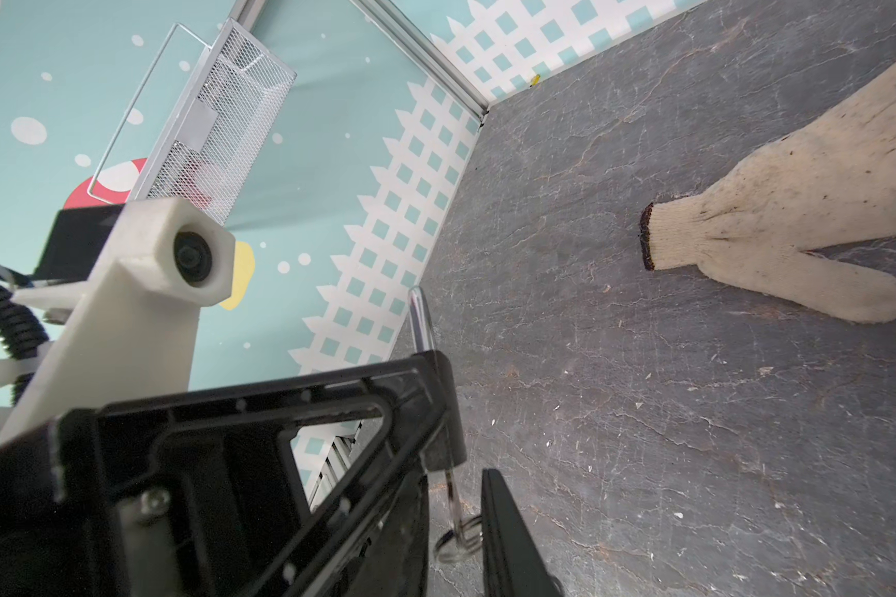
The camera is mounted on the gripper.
the glove seen at (858, 177) left or right of hand ... Right
forward gap from the gripper tips along the gripper's axis to the glove seen at (858, 177) ... 17.9 centimeters
the glove seen at (858, 177) vertical offset from gripper line, end-effector frame ... Up: 5.0 centimeters
